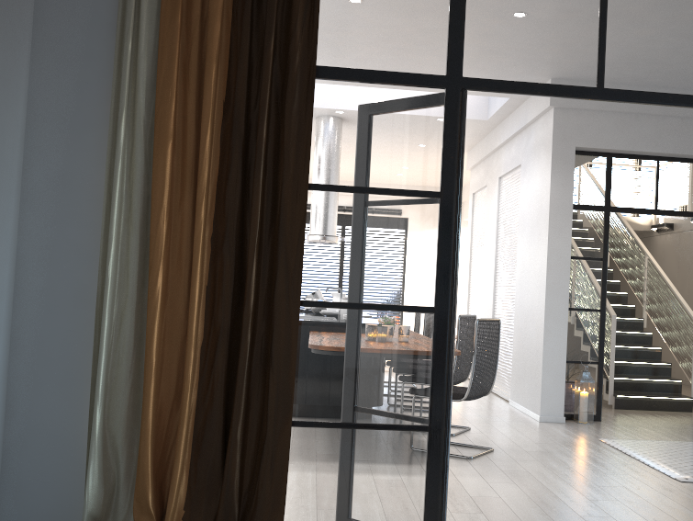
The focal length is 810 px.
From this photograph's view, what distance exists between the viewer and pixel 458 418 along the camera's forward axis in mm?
7776

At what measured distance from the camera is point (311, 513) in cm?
355

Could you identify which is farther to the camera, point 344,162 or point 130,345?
point 344,162

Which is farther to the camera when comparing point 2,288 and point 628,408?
point 628,408

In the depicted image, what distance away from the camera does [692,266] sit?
40.1 feet

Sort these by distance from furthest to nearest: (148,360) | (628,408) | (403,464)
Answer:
(628,408) → (403,464) → (148,360)

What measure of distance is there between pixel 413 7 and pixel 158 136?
1286mm

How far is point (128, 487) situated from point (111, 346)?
556mm

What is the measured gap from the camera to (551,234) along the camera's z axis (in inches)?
310

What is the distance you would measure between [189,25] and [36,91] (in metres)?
0.67

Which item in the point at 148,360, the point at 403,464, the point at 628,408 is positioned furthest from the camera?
the point at 628,408

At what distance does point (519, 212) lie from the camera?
9.03m

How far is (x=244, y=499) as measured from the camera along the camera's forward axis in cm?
318

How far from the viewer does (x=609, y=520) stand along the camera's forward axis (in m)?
4.33

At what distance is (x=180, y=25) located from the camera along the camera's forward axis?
330 cm

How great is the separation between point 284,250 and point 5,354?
45.9 inches

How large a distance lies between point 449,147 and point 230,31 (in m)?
1.06

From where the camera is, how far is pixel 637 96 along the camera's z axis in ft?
12.0

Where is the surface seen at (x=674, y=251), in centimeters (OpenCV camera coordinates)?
(531, -15, 1290)

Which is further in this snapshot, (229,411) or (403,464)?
(403,464)

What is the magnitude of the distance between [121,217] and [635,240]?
9183mm

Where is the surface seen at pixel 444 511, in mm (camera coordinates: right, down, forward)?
(432, 1101, 3556)

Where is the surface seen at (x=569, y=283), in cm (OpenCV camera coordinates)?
(218, 22, 786)
